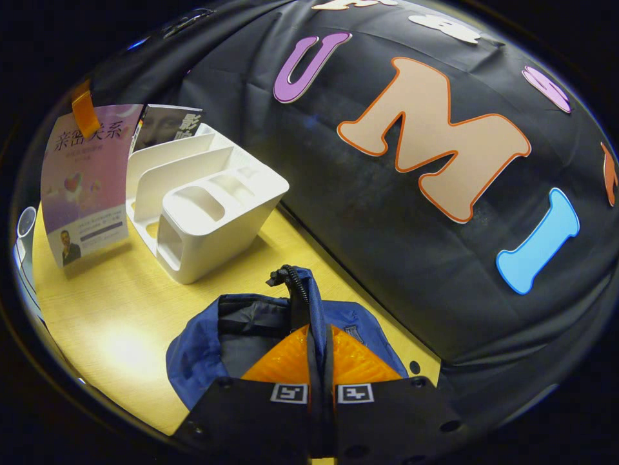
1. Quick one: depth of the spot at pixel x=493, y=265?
33.6 cm
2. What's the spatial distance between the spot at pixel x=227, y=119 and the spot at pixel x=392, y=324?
94.1 cm
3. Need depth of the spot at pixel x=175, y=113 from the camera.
26.7 cm
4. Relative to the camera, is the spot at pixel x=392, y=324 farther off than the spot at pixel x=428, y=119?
yes
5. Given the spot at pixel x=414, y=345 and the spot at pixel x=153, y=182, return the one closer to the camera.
the spot at pixel x=153, y=182
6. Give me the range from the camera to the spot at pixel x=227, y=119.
57.9 cm
